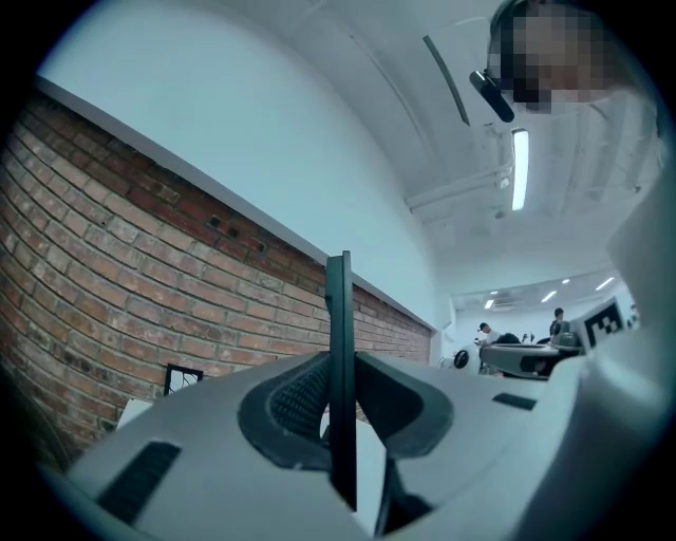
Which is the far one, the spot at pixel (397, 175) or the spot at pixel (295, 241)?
The spot at pixel (397, 175)
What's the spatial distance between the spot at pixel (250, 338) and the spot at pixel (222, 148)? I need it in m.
0.66 metres
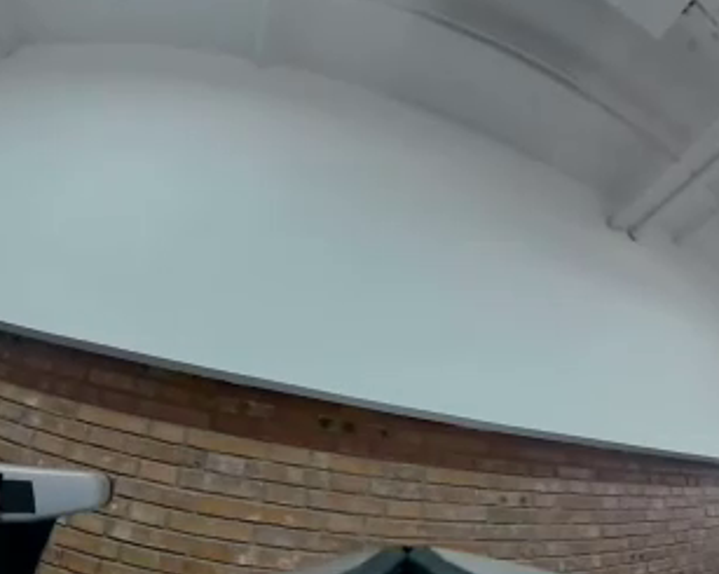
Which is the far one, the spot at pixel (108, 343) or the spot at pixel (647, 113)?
The spot at pixel (647, 113)
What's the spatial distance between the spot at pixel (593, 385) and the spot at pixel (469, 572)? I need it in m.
1.44 metres
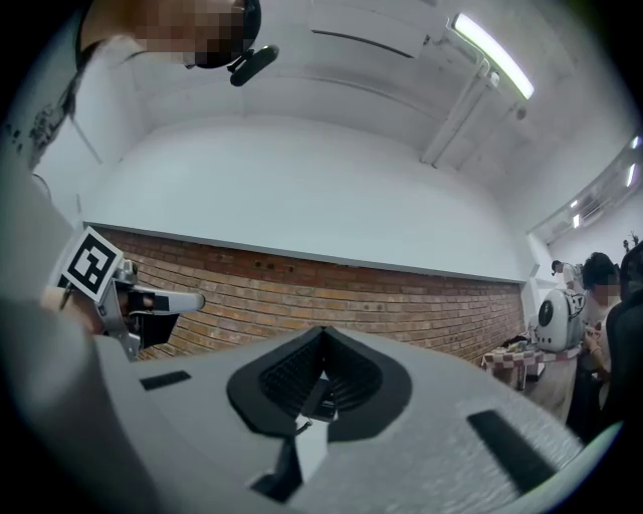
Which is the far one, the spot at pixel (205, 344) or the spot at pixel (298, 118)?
The spot at pixel (298, 118)
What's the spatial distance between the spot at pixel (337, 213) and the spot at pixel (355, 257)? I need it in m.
0.29 metres
